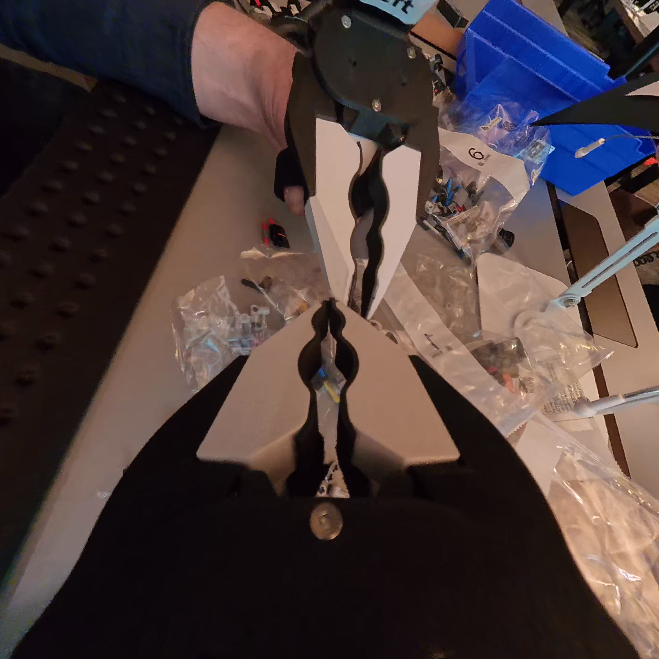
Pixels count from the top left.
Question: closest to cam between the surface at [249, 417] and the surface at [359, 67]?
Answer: The surface at [249, 417]

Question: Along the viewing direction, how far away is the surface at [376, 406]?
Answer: 0.076 metres

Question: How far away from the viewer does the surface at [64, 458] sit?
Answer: 0.166 metres

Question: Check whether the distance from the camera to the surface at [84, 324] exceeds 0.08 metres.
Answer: Yes

